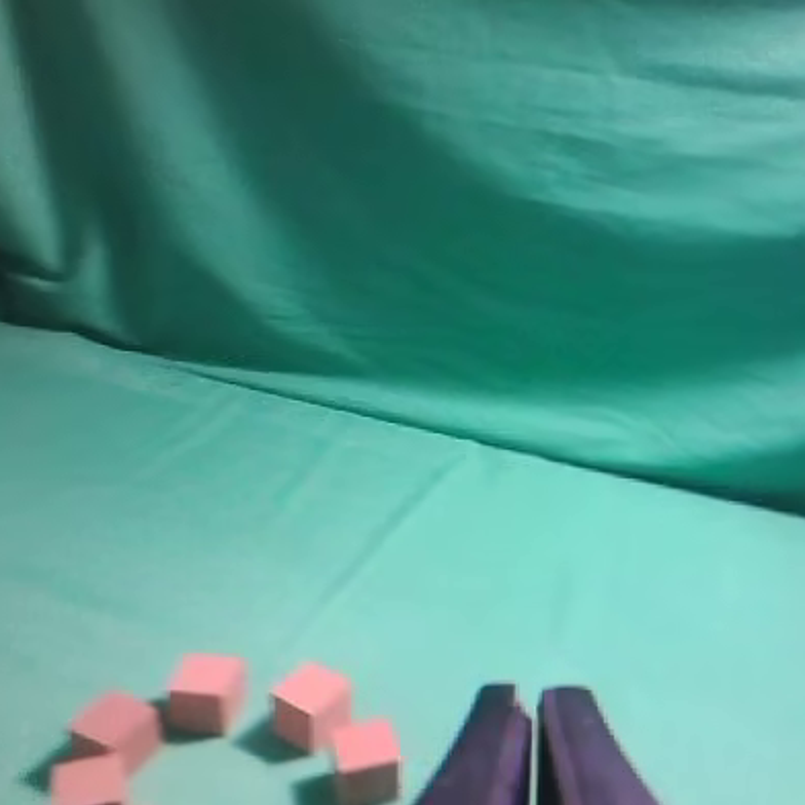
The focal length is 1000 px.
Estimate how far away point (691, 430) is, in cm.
76.9
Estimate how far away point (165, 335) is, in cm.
95.1
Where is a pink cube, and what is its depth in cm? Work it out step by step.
Pixel: (206, 697)
Opposite edges: (202, 731), (211, 653)
Span in pixels = √((211 - 202)² + (731 - 653)²) = 79 px
Actual span ≈ 3.9 cm
Depth = focal length × actual span / span in pixels = 1000 × 3.9 / 79 = 49.4 cm
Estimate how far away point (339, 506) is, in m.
0.731
